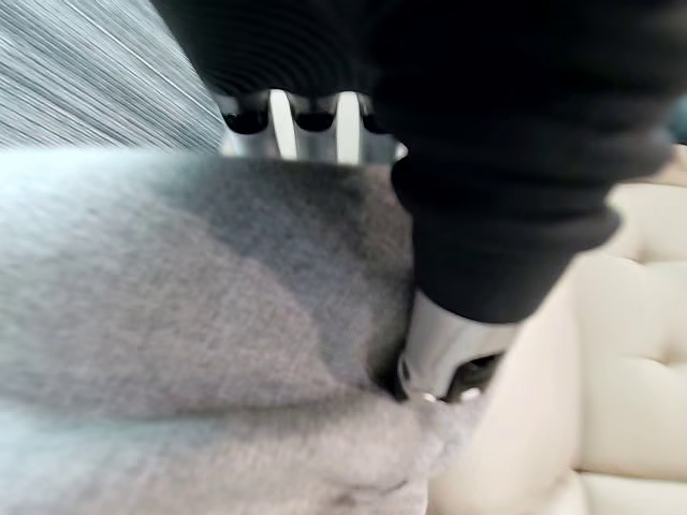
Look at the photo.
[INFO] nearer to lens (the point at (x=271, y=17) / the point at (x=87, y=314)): The point at (x=271, y=17).
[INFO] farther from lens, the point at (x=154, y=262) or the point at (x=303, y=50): The point at (x=154, y=262).
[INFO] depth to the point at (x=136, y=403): 3 in.
